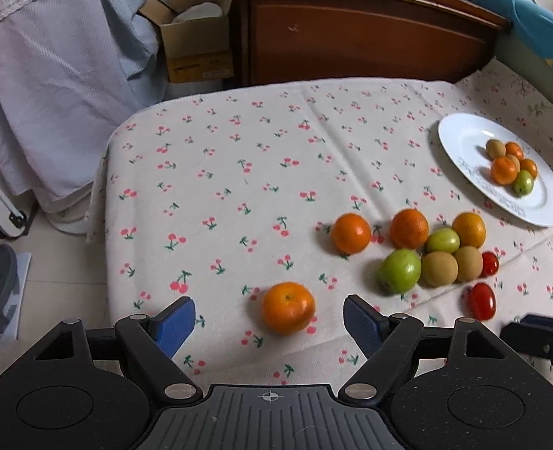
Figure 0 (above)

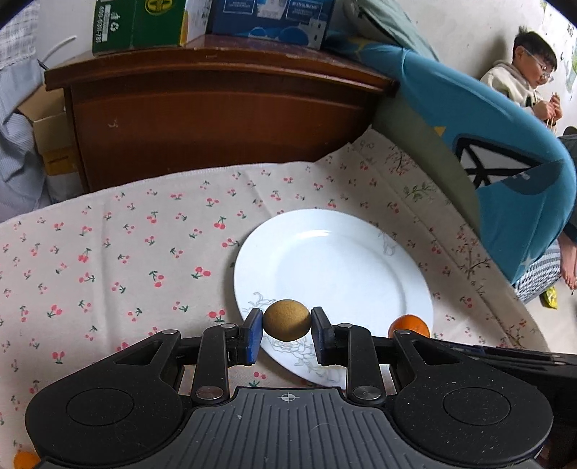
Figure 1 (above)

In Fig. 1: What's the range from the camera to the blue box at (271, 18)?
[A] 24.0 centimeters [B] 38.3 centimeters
B

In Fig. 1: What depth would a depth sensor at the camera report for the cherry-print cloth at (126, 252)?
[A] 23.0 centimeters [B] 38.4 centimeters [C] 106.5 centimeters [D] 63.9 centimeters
A

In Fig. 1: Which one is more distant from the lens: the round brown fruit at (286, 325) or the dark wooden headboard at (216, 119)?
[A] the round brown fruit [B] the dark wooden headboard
B

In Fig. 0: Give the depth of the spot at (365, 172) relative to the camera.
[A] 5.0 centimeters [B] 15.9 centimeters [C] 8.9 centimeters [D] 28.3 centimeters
D

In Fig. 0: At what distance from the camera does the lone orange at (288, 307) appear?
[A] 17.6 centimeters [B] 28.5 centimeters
A

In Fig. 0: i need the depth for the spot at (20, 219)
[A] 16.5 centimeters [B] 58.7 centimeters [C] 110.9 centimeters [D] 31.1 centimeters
B

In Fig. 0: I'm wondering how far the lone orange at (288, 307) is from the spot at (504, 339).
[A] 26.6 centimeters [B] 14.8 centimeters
B

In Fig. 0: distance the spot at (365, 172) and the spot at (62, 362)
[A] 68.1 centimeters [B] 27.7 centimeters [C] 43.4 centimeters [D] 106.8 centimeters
B

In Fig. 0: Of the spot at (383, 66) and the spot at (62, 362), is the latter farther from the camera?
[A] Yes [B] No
B

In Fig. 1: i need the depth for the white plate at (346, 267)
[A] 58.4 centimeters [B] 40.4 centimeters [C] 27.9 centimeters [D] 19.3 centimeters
C

